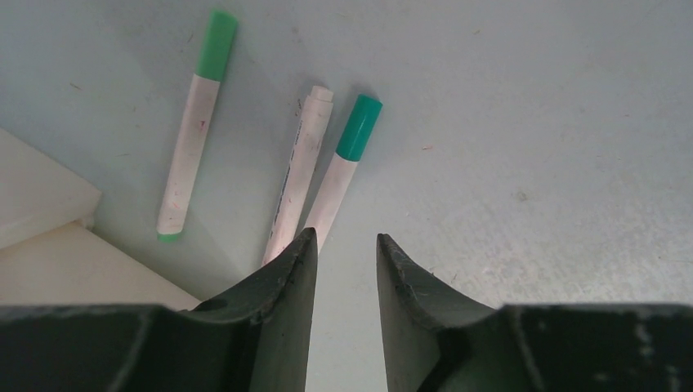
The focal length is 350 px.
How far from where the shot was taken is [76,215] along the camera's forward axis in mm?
188

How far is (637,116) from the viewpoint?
157mm

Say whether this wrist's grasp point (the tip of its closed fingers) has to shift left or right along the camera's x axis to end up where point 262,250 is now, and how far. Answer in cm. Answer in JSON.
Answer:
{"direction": "left", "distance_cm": 4.7}

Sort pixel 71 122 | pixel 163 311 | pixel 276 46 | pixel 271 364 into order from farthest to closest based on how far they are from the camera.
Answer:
pixel 71 122, pixel 276 46, pixel 271 364, pixel 163 311

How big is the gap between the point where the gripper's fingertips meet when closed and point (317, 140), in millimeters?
50

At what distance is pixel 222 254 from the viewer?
0.201 metres

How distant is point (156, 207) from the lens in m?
0.197

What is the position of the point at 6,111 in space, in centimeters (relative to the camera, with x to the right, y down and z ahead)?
(-18.5, -4.7, 18.9)

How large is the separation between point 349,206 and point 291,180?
0.107 feet

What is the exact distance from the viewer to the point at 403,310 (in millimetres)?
76

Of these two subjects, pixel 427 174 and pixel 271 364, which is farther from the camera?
pixel 427 174

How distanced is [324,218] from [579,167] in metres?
0.127

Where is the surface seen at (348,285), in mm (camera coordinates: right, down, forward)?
(0, 50, 198)

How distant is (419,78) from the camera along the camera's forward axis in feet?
0.532

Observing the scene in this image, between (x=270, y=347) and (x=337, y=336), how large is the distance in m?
0.154

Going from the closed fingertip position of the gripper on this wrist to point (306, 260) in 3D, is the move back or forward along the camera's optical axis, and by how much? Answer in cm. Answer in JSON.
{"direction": "back", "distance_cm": 3.2}

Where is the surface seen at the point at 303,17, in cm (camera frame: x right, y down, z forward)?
(-2.1, -8.2, 16.0)

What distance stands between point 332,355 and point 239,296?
0.152 metres

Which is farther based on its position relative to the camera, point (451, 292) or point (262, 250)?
point (262, 250)

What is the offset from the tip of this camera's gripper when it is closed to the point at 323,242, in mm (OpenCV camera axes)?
(-12, 6, 40)

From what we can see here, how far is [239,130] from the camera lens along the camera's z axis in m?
0.179

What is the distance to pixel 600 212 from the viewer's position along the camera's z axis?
0.171 metres

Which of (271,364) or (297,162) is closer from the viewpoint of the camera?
(271,364)

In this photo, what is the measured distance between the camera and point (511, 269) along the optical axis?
0.607 ft

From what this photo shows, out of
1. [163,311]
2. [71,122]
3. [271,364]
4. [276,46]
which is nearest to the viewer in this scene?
[163,311]

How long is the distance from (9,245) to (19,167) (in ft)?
0.150

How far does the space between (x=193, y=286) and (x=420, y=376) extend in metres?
0.181
